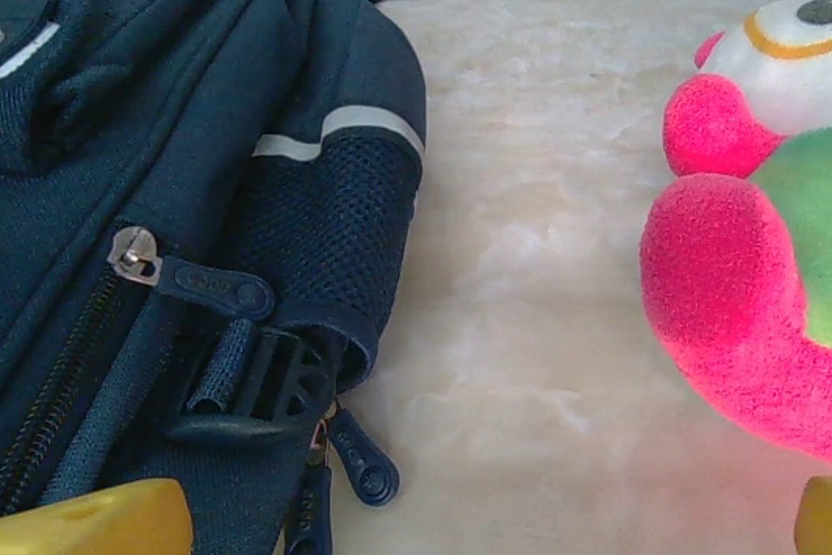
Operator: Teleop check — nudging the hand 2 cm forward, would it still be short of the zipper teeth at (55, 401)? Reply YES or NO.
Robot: YES
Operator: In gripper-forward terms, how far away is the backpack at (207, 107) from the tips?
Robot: ~120 mm
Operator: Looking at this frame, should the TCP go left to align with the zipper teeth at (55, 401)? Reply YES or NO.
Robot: YES
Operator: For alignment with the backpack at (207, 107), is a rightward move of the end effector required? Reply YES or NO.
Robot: NO
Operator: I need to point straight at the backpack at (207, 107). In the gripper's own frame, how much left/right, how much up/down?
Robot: left: 86 mm; up: 39 mm
